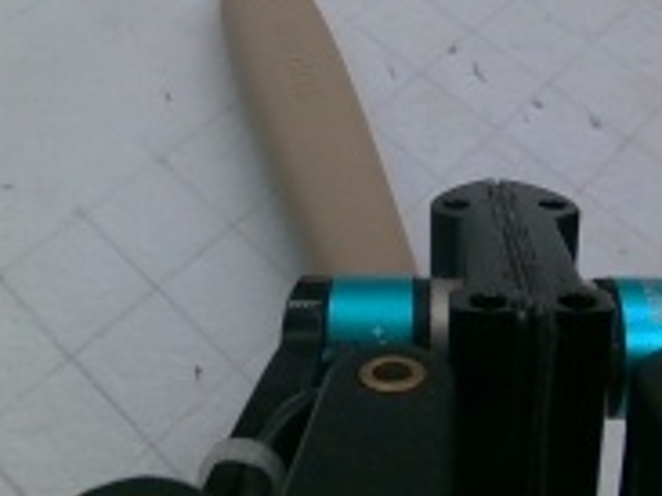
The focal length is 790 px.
Relative to the camera, the point at (526, 490) sits at a depth of 7.5 cm.
The picture puts the point at (439, 320) at a depth of 7.6 cm.
The picture puts the point at (139, 378) at a depth of 15.0 cm.
The z-distance from the camera to the point at (294, 193) is 15.8 cm.
The camera's distance to the point at (396, 389) comes out to 6.6 cm.
